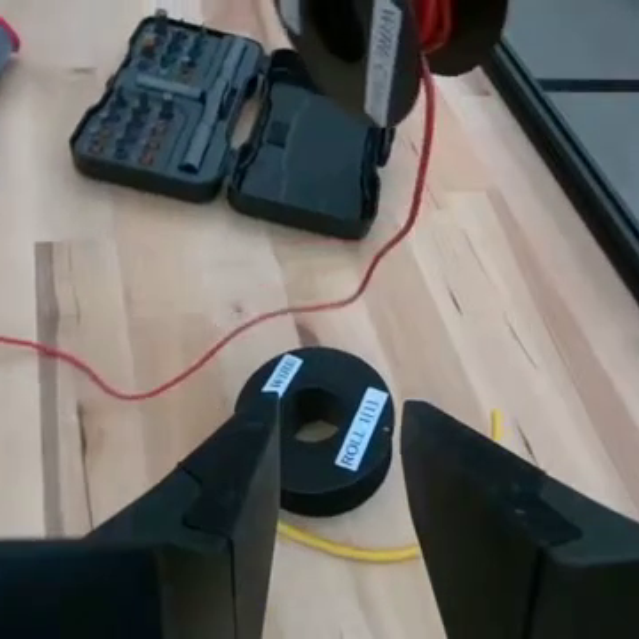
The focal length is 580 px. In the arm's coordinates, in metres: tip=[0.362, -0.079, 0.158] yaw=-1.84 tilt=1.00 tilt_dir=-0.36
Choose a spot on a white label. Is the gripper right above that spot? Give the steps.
White label: at (371, 405)
Going straight down, the gripper lands at: (261, 597)
Error right in the image ≈ 0.040 m
Error up in the image ≈ 0.067 m
Image right, in the arm's axes = (cos(yaw), sin(yaw)) = (cos(-1.84), sin(-1.84)) = (-0.266, -0.964)
Image up, in the arm's axes = (-sin(yaw), cos(yaw)) = (0.964, -0.266)
Move = error right × image right + error up × image up = 0.040 × (-0.266, -0.964) + 0.067 × (0.964, -0.266) = (0.054, -0.056) m
Target = tip + move = (0.362, -0.079) + (0.054, -0.056) = (0.416, -0.135) m
Distance to move = √(0.054² + (-0.056)²) = 0.078 m
Lined up (within 0.02 m)? 0.078 ≥ 0.02, so no
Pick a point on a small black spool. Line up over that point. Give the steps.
Small black spool: at (336, 393)
Going straight down, the gripper lands at: (261, 597)
Error right in the image ≈ 0.025 m
Error up in the image ≈ 0.073 m
Image right, in the arm's axes = (cos(yaw), sin(yaw)) = (cos(-1.84), sin(-1.84)) = (-0.266, -0.964)
Image up, in the arm's axes = (-sin(yaw), cos(yaw)) = (0.964, -0.266)
Move = error right × image right + error up × image up = 0.025 × (-0.266, -0.964) + 0.073 × (0.964, -0.266) = (0.064, -0.044) m
Target = tip + move = (0.362, -0.079) + (0.064, -0.044) = (0.426, -0.123) m
Distance to move = √(0.064² + (-0.044)²) = 0.078 m
Lined up already (within 0.02 m)? 0.078 ≥ 0.02, so no
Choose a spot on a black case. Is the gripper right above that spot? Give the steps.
Black case: at (151, 141)
Going straight down, the gripper lands at: (261, 597)
Error right in the image ≈ -0.079 m
Error up in the image ≈ 0.246 m
Image right, in the arm's axes = (cos(yaw), sin(yaw)) = (cos(-1.84), sin(-1.84)) = (-0.266, -0.964)
Image up, in the arm's axes = (-sin(yaw), cos(yaw)) = (0.964, -0.266)
Move = error right × image right + error up × image up = -0.079 × (-0.266, -0.964) + 0.246 × (0.964, -0.266) = (0.258, 0.011) m
Target = tip + move = (0.362, -0.079) + (0.258, 0.011) = (0.620, -0.068) m
Distance to move = √(0.258² + 0.011²) = 0.258 m
Lined up (within 0.02 m)? 0.258 ≥ 0.02, so no
